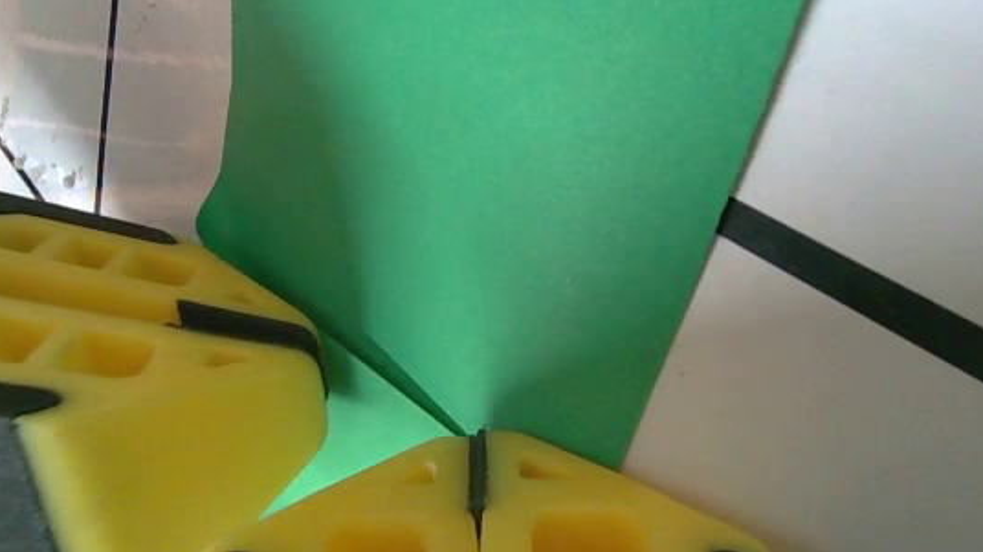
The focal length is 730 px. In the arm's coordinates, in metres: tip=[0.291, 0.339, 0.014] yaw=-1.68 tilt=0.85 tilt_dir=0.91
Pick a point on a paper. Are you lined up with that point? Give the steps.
Paper: pixel (538, 55)
Going straight down, the gripper lands at: (501, 466)
Offset right in the picture ~ 0.009 m
Offset up in the picture ~ 0.053 m
Picture right, in the arm's axes = (cos(yaw), sin(yaw)) = (cos(-1.68), sin(-1.68)) = (-0.109, -0.994)
Picture up, in the arm's axes = (-sin(yaw), cos(yaw)) = (0.994, -0.109)
Move = offset right * picture right + offset up * picture up = 0.009 * (-0.109, -0.994) + 0.053 * (0.994, -0.109) = (0.052, -0.015) m
Goal = tip + move = (0.291, 0.339) + (0.052, -0.015) = (0.343, 0.324) m
Length of the move = sqrt(0.052**2 + (-0.015)**2) = 0.054 m
Lined up (within 0.02 m)? 0.054 >= 0.02, so no
